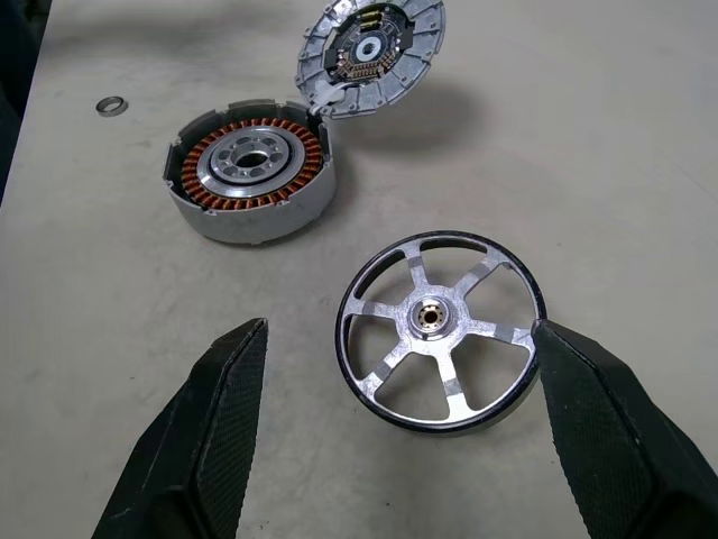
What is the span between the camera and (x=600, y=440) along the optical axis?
74 mm

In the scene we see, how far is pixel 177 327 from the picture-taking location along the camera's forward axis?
0.180 m

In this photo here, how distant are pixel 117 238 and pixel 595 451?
0.213 meters

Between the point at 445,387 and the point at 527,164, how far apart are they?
0.138 metres

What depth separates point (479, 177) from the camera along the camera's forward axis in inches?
8.62

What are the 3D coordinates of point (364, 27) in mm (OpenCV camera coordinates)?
(6, -123, 225)

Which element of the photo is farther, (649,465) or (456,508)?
(456,508)

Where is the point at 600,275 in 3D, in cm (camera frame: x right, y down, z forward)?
(10.0, 0.3, 17.6)

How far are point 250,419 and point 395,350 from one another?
0.212ft

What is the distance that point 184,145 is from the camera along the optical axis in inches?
8.79

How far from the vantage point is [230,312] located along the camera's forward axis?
0.183 meters

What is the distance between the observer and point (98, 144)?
25.9 centimetres

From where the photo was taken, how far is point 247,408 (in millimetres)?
87

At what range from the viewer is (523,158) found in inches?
8.82

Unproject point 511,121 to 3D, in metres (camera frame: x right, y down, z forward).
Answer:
(0.088, -0.081, 0.243)

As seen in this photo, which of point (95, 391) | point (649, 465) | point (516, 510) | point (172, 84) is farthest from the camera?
point (172, 84)

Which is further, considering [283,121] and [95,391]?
[283,121]

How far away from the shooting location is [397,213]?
21.1 cm

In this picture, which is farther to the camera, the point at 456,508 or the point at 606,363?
the point at 456,508

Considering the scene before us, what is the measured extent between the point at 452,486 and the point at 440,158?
0.157 m

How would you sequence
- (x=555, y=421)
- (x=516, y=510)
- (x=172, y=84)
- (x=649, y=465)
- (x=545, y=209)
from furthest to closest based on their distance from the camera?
(x=172, y=84) → (x=545, y=209) → (x=516, y=510) → (x=555, y=421) → (x=649, y=465)

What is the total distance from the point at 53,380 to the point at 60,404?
0.47 inches

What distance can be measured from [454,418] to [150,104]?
0.262 m
